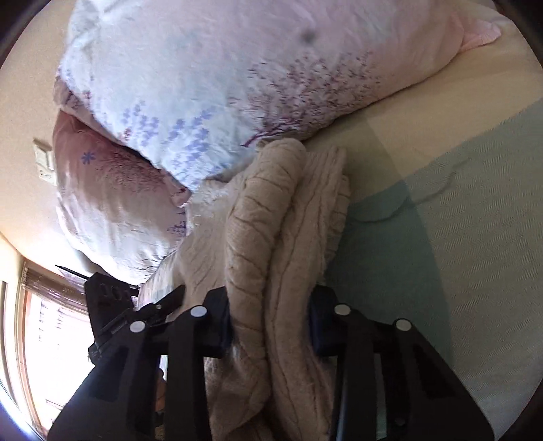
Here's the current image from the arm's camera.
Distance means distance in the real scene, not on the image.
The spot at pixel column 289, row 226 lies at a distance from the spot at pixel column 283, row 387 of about 7.8 centimeters.
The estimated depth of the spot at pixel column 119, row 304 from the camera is 23.4 centimeters.
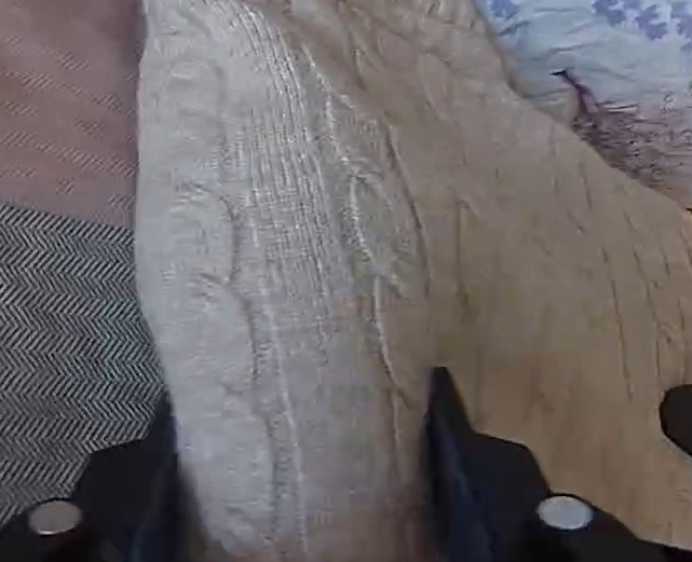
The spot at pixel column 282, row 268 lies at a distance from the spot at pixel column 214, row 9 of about 5.8 centimeters.
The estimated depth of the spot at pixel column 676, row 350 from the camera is 19.3 centimeters.
